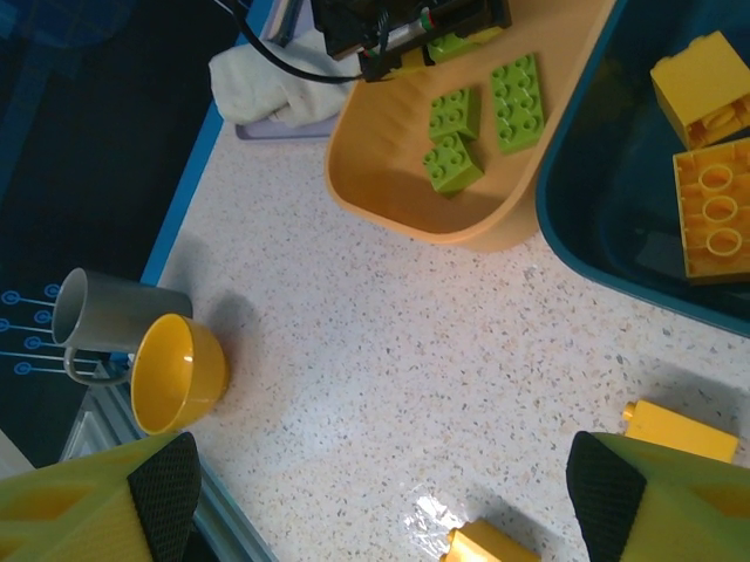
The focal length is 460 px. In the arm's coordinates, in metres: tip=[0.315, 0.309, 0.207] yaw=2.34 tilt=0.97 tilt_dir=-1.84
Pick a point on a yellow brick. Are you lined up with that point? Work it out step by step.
Yellow brick: pixel (701, 84)
Spot straight below the gripper: (606, 445)
Gap right in the image ≈ 0.078 m
Gap up in the image ≈ 0.164 m
Image right, in the arm's axes = (cos(yaw), sin(yaw)) = (cos(2.34), sin(2.34)) = (-0.696, 0.718)
Image up, in the arm's axes = (-sin(yaw), cos(yaw)) = (-0.718, -0.696)
Move = gap right × image right + gap up × image up = 0.078 × (-0.696, 0.718) + 0.164 × (-0.718, -0.696) = (-0.172, -0.058) m
Goal = tip + move = (0.315, 0.309) + (-0.172, -0.058) = (0.143, 0.251) m
Distance to move = √((-0.172)² + (-0.058)²) = 0.182 m
Lined up (within 0.02 m)? 0.182 ≥ 0.02, so no
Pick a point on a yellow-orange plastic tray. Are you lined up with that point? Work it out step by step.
Yellow-orange plastic tray: pixel (376, 176)
Spot straight below the gripper: (606, 445)
Gap right in the image ≈ -0.129 m
Gap up in the image ≈ 0.202 m
Image right, in the arm's axes = (cos(yaw), sin(yaw)) = (cos(2.34), sin(2.34)) = (-0.696, 0.718)
Image up, in the arm's axes = (-sin(yaw), cos(yaw)) = (-0.718, -0.696)
Move = gap right × image right + gap up × image up = -0.129 × (-0.696, 0.718) + 0.202 × (-0.718, -0.696) = (-0.055, -0.233) m
Goal = tip + move = (0.315, 0.309) + (-0.055, -0.233) = (0.260, 0.076) m
Distance to move = √((-0.055)² + (-0.233)²) = 0.239 m
Lined up (within 0.02 m)? 0.239 ≥ 0.02, so no
